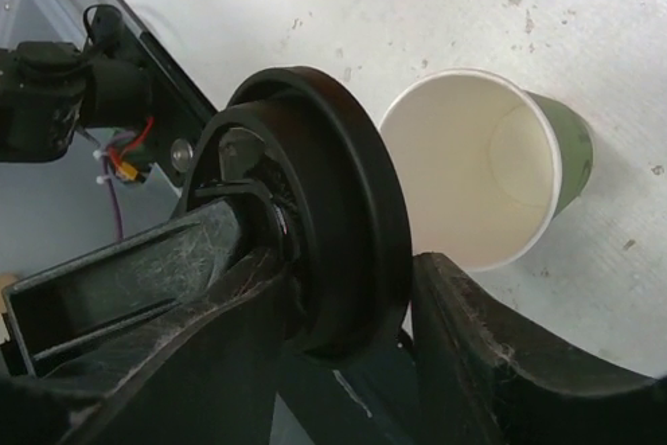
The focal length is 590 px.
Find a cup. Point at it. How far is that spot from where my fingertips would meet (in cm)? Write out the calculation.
Where the fingertips would meet: pixel (345, 260), depth ~ 14.9 cm
Cup: pixel (486, 143), depth ~ 35.3 cm
Ahead = object depth - fingertip depth = 35.3 - 14.9 = 20.4 cm
Right of the fingertips ~ 8.1 cm
Down from the fingertips ~ -4.6 cm
Distance = sqrt(ahead**2 + right**2 + down**2) = sqrt(20.4**2 + 8.1**2 + (-4.6)**2) = 22.4 cm
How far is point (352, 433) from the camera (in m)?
0.454
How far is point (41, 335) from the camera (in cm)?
18.0
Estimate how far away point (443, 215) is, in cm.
29.2
